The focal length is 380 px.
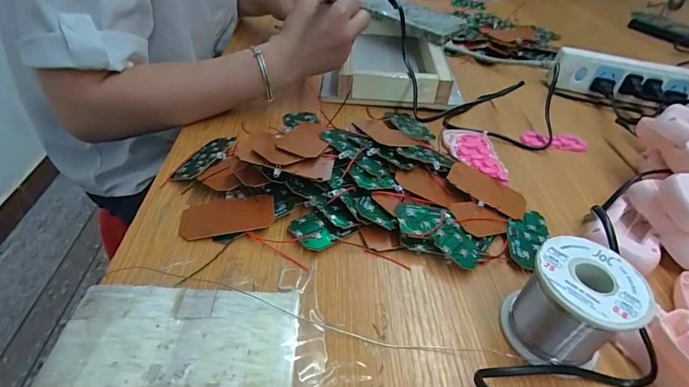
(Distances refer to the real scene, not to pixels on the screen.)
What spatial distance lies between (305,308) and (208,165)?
16.4cm

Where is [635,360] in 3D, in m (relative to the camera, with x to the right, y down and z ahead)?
(0.193, 0.111, 0.255)

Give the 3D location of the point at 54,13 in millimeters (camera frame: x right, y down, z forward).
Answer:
(-250, -156, 325)

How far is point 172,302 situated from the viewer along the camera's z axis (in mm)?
248

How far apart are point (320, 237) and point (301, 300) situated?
57 mm

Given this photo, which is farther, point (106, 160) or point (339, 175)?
point (106, 160)

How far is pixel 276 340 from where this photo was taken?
234 mm

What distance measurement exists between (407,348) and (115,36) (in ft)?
1.210

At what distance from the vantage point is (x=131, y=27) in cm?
37.3

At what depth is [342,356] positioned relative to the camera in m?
0.237

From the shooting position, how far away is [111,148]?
552 millimetres

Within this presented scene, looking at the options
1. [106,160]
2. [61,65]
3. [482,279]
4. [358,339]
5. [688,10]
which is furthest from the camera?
[688,10]

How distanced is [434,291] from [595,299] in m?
0.102

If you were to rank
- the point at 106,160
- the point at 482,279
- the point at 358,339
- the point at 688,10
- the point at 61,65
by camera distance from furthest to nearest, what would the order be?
1. the point at 688,10
2. the point at 106,160
3. the point at 61,65
4. the point at 482,279
5. the point at 358,339

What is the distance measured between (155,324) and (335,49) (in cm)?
33.6

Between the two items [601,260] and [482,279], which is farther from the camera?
[482,279]

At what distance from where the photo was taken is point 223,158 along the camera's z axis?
0.354 meters

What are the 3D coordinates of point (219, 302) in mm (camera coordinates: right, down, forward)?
(-83, 72, 251)

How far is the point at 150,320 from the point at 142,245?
75 millimetres

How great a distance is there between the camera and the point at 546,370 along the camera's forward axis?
232mm

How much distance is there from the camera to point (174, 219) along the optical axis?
314mm

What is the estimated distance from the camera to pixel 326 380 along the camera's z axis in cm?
22.4

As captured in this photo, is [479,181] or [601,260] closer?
[601,260]
